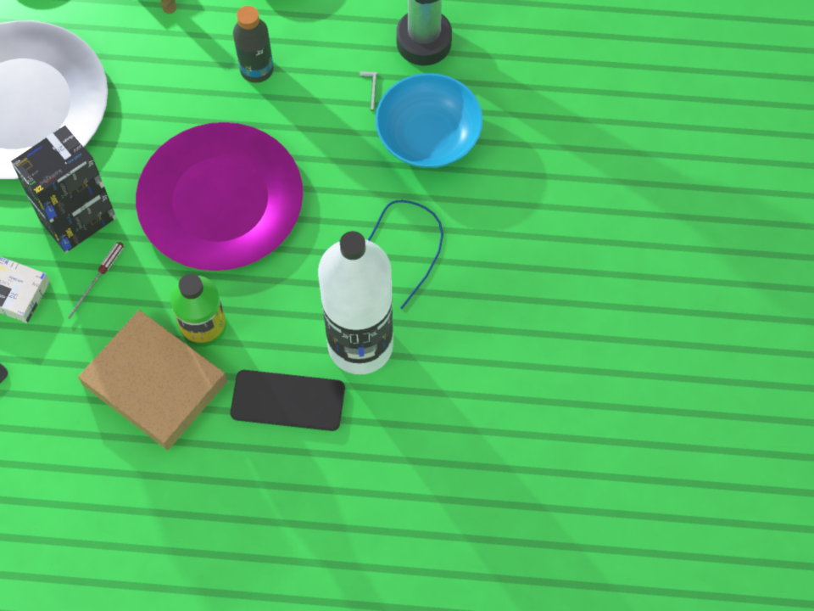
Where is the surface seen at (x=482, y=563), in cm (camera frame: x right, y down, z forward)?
(9.6, 32.7, 190.6)

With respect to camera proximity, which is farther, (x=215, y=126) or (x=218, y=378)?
(x=215, y=126)

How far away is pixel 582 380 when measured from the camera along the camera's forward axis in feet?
6.579

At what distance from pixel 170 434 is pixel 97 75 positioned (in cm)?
56.8

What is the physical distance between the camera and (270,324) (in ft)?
6.687

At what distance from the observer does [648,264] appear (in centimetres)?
207.3

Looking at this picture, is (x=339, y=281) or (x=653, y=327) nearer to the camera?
(x=339, y=281)

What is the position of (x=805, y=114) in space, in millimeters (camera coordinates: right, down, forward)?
(573, -275, 2168)

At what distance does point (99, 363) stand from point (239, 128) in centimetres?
40.2

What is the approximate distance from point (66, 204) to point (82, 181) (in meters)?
0.041

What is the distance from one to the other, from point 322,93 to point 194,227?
0.279 m

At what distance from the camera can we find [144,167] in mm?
2117

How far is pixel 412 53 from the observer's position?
217.5 centimetres

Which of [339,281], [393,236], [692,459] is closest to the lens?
[339,281]

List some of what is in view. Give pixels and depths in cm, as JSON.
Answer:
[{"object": "plate", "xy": [219, 196], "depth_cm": 211.2}, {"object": "bowl", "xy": [428, 120], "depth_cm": 216.0}]

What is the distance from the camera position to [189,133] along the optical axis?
84.25 inches

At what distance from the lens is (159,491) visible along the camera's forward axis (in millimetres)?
1945

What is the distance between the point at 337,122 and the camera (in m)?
2.164
